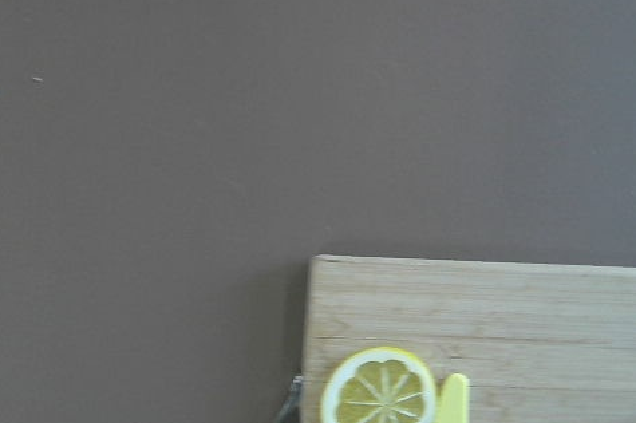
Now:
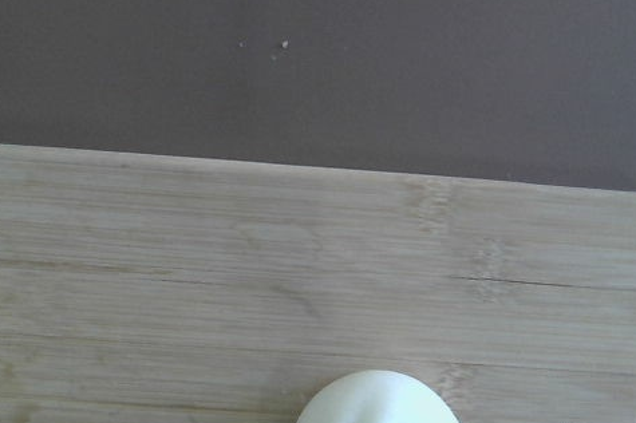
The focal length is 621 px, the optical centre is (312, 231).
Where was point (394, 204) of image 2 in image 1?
out of view
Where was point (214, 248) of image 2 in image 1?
[635, 326]
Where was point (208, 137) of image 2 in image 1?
[609, 252]
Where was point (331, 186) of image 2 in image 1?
out of view
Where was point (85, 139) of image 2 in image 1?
[534, 256]
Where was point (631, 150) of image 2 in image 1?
out of view
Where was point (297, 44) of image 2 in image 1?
out of view
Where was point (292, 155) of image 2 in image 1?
out of view
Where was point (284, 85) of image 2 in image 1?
out of view
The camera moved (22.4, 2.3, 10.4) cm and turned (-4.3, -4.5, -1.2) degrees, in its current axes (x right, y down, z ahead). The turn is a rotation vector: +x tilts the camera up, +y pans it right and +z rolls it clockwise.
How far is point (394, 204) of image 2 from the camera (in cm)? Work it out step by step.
Same point in image 1: out of view, so can't triangulate
Estimated depth ≈ 20.6 cm
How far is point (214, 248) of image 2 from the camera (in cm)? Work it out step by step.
Same point in image 1: (635, 326)
Lens distortion: small
With the camera's turn undone = (635, 326) rotated by (4.3, 4.5, 1.2) degrees = (695, 289)
Disparity in x = 695 − 214 = 481 px
Pixels from centre = 695 − 312 = 383 px
Depth = (focal length × move right − pixels from centre × move ahead) / disparity = (621 × 22.4 − 383 × 10.4) / 481 = (13910.4 − 3983.2) / 481 = 9927.2 / 481 = 20.6 cm
